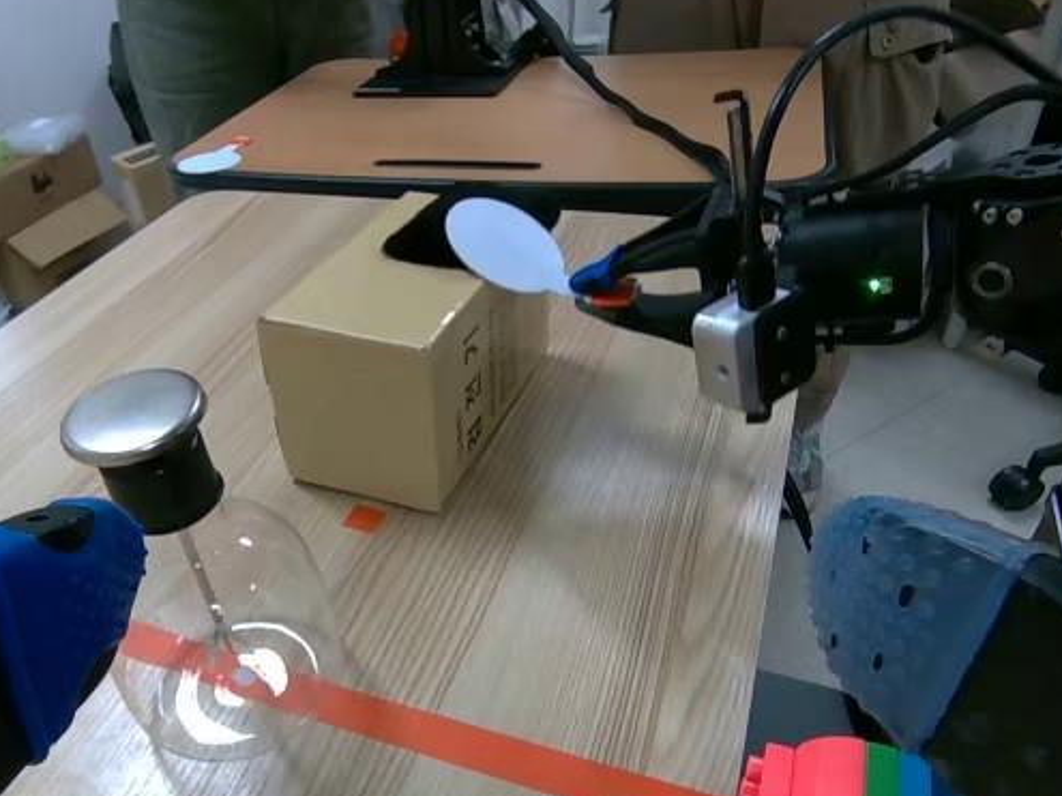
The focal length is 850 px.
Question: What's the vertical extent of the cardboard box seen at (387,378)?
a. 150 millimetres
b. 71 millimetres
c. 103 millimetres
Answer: c.

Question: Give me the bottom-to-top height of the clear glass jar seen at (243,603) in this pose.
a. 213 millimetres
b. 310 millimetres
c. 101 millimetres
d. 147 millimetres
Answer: c.

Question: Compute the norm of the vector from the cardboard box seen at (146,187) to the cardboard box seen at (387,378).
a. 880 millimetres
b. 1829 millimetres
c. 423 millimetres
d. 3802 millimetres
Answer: b.

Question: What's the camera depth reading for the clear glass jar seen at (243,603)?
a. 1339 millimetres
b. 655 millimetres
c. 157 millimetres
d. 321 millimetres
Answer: d.

